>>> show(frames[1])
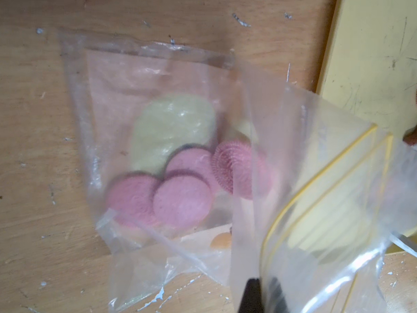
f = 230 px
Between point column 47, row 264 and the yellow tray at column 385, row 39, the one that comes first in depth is the yellow tray at column 385, row 39.
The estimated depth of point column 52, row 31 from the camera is 5.6 in.
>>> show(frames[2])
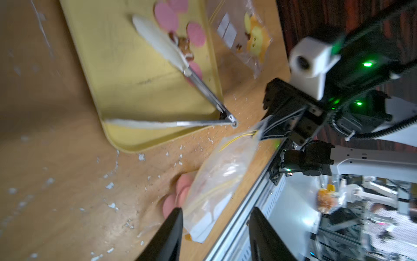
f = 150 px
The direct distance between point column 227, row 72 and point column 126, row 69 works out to 9.1 in.
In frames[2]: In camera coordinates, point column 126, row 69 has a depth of 8.3 in.
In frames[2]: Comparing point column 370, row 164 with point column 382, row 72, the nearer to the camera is point column 382, row 72.
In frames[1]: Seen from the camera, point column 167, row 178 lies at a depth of 7.2 in.
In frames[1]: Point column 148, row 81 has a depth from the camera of 6.2 in.
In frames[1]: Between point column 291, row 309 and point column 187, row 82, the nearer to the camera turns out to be point column 291, row 309.
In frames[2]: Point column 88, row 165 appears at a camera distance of 7.2 in.
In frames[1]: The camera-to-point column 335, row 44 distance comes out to 6.3 in.
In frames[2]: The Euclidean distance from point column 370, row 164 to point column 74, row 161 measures 22.7 in.
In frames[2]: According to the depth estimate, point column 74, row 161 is 6.8 in from the camera.
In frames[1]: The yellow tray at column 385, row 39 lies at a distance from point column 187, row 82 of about 6.3 in.
